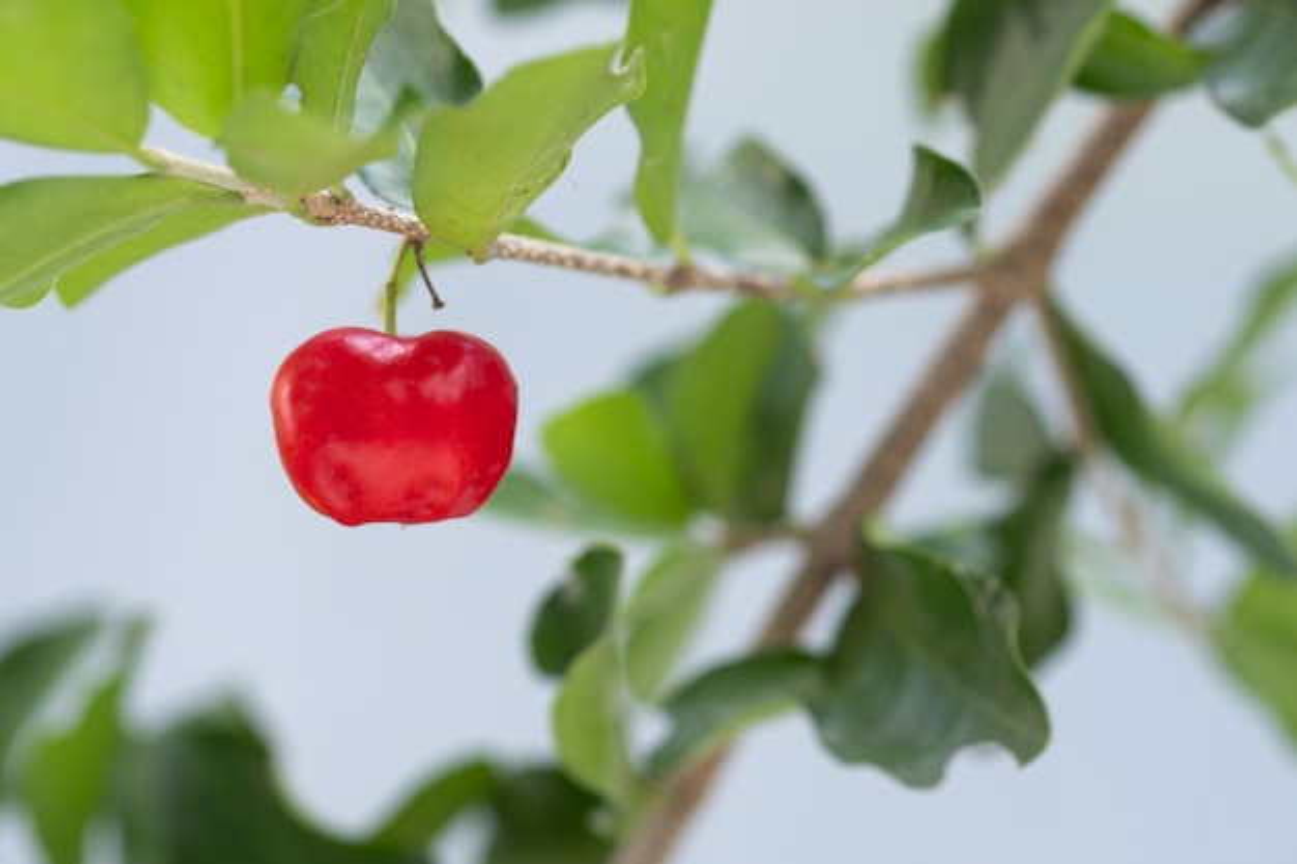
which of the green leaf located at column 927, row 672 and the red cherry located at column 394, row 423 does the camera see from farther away green leaf
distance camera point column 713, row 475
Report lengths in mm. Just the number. 363
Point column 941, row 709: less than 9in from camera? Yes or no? No.
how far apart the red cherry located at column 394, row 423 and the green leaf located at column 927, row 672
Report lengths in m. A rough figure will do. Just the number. 0.09
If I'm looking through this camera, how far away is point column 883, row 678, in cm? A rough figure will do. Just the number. 31
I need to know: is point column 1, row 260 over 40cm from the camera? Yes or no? No.
